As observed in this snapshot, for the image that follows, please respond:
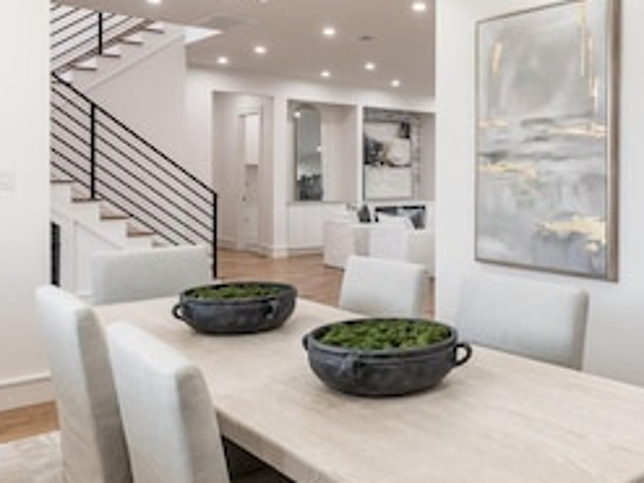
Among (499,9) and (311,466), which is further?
(499,9)

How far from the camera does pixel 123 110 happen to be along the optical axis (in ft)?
27.2

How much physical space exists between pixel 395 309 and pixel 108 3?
458 centimetres

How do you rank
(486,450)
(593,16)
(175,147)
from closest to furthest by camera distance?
(486,450), (593,16), (175,147)

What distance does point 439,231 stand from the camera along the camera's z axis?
4340 millimetres

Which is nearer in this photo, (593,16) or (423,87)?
(593,16)

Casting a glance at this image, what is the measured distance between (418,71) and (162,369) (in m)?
8.81

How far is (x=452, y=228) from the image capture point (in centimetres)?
422

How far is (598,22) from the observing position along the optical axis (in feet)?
10.4

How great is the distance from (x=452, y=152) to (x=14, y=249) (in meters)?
2.39

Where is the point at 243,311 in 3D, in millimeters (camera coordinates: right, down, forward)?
(-233, 224, 2506)

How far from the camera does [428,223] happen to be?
11.4 meters

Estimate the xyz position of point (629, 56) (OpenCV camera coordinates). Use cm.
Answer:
(146, -87, 307)

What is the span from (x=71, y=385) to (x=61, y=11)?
7544 mm

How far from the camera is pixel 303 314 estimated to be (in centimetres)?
284

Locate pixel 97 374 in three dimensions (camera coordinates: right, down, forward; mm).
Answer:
(-567, 342, 2102)

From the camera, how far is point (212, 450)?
154cm

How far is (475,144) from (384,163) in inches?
326

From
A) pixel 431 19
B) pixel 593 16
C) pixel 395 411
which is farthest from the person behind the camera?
pixel 431 19

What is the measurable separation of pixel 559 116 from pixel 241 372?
2154 mm

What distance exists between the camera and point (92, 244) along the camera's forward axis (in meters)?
6.27

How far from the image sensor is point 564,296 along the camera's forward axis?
2.23m

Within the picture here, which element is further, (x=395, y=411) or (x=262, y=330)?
(x=262, y=330)
